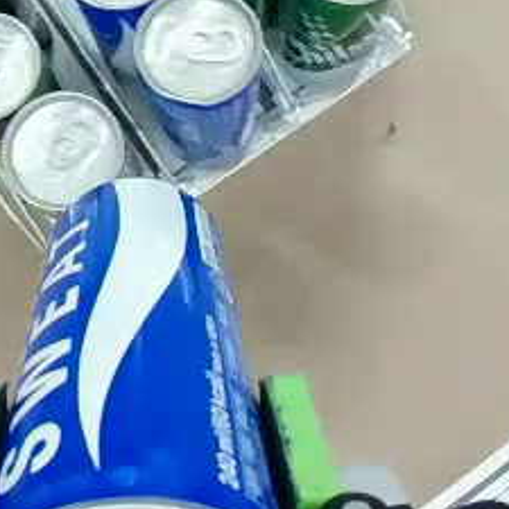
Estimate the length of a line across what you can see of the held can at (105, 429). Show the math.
True size: about 4.2 cm
Edges: (7, 425), (262, 438)
Size in pixels = sqrt((262 - 7)^2 + (438 - 425)^2) = 255 px
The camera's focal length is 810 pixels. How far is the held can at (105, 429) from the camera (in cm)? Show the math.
Depth = focal length * true size / size in pixels = 810 * 4.2 / 255 = 13.3 cm
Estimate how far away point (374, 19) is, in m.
0.355
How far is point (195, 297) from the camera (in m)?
0.156
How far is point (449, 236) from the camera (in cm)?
43.8
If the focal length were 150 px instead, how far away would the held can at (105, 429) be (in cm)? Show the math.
Depth = focal length * true size / size in pixels = 150 * 4.2 / 255 = 2.5 cm
